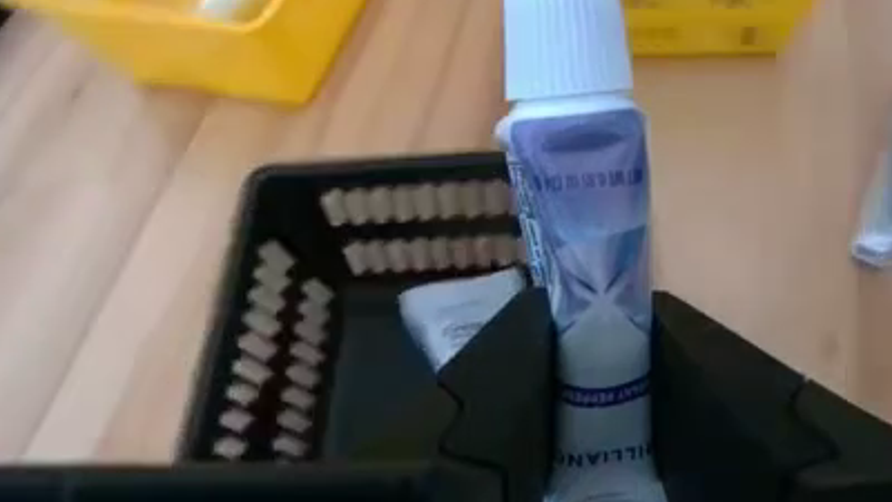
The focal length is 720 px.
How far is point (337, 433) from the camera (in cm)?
21.6
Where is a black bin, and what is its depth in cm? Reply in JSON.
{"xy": [337, 320], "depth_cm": 23.3}
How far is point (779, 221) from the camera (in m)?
0.244
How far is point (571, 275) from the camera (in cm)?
8.9
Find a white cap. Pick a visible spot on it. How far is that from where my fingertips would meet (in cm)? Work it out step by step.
Where the fingertips would meet: at (598, 329), depth ≈ 11.0 cm
White cap: at (560, 18), depth ≈ 9.2 cm
Ahead = object depth − fingertip depth = 9.2 − 11.0 = -1.8 cm
Right of the fingertips ≈ -0.6 cm
Down from the fingertips ≈ -4.3 cm
Straight-line distance = √(ahead² + right² + down²) = √((-1.8)² + (-0.6)² + (-4.3)²) = 4.7 cm
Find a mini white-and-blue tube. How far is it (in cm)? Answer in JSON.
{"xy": [571, 161], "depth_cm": 8.7}
